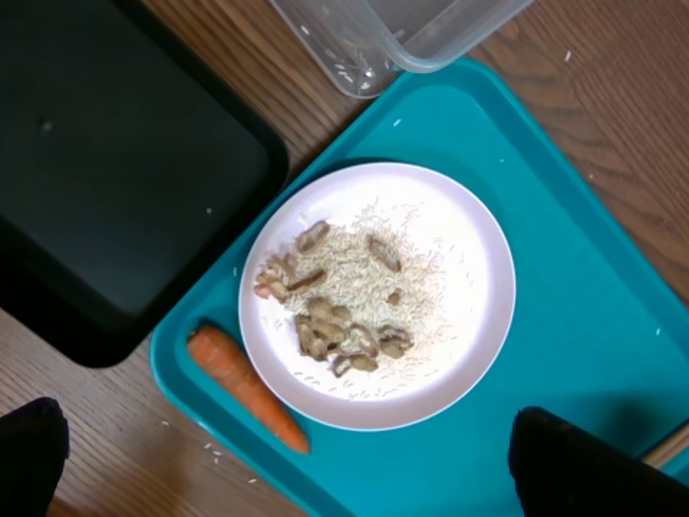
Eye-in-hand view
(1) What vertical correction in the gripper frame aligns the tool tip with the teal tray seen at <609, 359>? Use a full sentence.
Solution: The TCP, moving up or down in the end effector's frame to center on the teal tray seen at <609, 359>, needs to go 0.152 m down.
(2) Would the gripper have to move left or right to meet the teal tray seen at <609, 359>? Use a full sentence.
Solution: Measured against the claw, the teal tray seen at <609, 359> lies right.
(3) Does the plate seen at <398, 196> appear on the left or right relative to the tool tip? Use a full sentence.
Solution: Aligning the TCP with the plate seen at <398, 196> requires a shift to the right.
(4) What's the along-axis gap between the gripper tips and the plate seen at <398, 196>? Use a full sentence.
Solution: Only counting the approach direction, the plate seen at <398, 196> is forward of the fingertip plane by 0.225 m.
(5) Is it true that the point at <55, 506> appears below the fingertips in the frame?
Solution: Yes.
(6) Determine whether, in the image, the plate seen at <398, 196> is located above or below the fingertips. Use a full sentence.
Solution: In the image, the plate seen at <398, 196> is above the fingertips.
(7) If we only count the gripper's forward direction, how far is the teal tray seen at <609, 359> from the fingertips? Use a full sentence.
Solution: In the pointing direction, the distance still to close between the jaws and the teal tray seen at <609, 359> is 0.214 m.
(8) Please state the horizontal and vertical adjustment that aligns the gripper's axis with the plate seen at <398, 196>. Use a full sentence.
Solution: To center the plate seen at <398, 196> on the tool axis, the gripper moves 0.072 m right and 0.026 m down.
